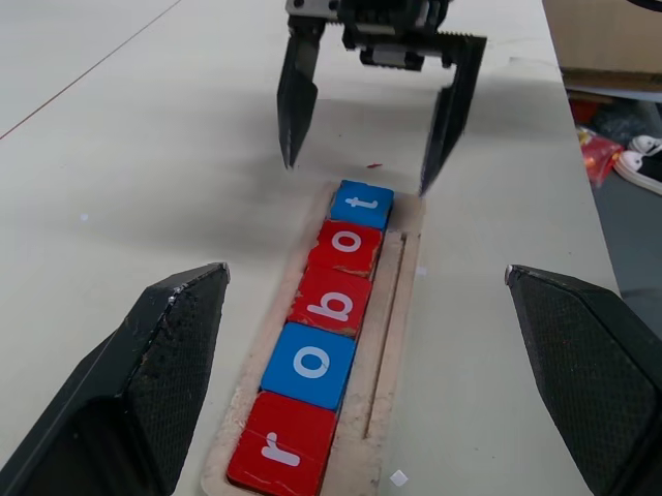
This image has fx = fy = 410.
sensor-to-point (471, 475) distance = 14.2cm
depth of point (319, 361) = 16.1cm
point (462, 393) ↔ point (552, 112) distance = 24.6cm
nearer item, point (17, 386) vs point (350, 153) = Point (17, 386)
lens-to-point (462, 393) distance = 16.1cm
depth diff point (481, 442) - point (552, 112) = -15.6cm
